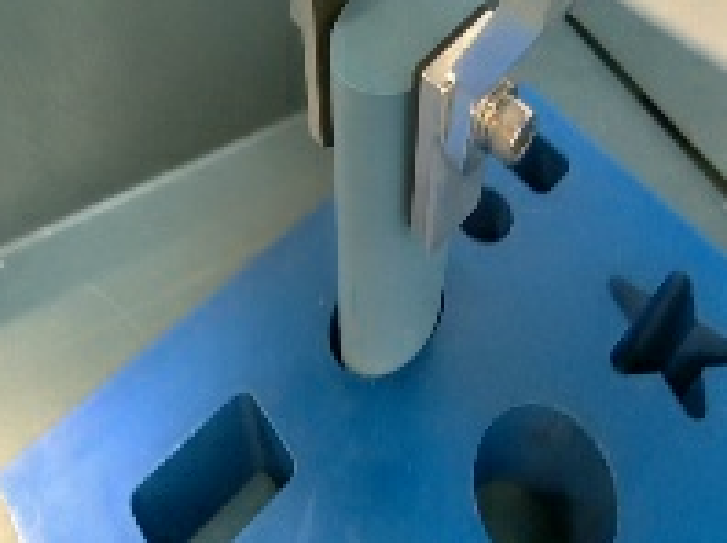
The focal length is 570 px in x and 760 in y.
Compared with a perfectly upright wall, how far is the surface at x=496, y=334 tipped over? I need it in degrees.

89°

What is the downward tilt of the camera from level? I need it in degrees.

53°

